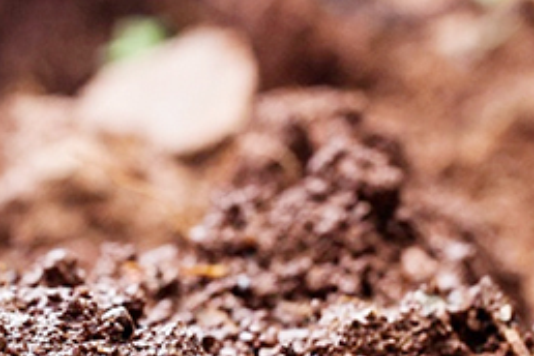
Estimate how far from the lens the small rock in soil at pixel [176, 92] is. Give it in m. 0.326 meters
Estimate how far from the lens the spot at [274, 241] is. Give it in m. 0.174 meters
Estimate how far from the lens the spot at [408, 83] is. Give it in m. 0.335 meters
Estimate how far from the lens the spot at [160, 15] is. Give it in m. 0.386 meters
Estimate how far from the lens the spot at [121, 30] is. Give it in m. 0.381 meters
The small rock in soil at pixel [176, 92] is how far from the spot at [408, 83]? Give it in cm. 5.1 centimeters
